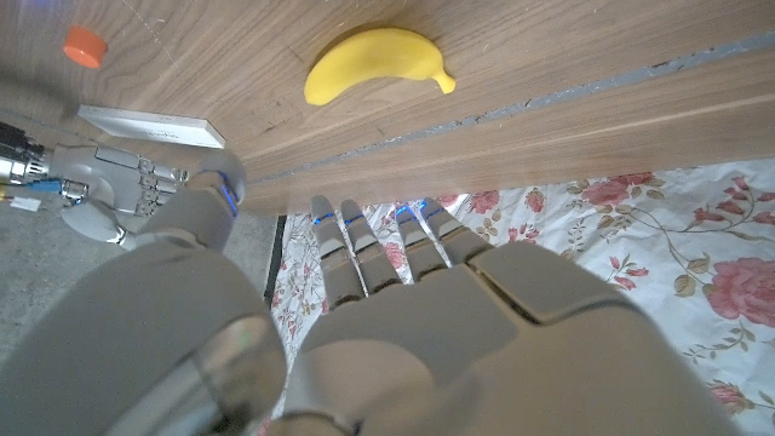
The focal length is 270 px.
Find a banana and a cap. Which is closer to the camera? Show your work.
Banana: pixel (374, 64), depth ≈ 24.7 cm
Cap: pixel (84, 45), depth ≈ 27.3 cm
Comparison: 24.7 < 27.3
Closer: banana
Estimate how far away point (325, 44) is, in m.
0.265
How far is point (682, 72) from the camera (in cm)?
25.9
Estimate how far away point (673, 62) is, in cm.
25.0
